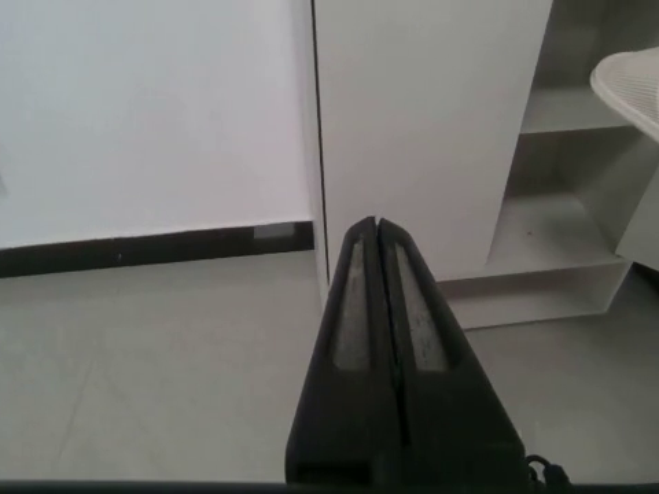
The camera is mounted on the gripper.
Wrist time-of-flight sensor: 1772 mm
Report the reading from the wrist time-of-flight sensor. 1772 mm
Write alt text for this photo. A black two-fingered gripper points towards a pale shelving unit standing against a white wall on a light floor.
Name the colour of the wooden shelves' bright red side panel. The shelving unit has no bright red side panel; its side is white or pale grey.
What distance is there between pixel (x=92, y=351) and the floor at (x=109, y=371)? Reply in plain English. The real-world distance between pixel (x=92, y=351) and the floor at (x=109, y=371) is approximately 0.053 m.
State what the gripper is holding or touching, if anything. Nothing
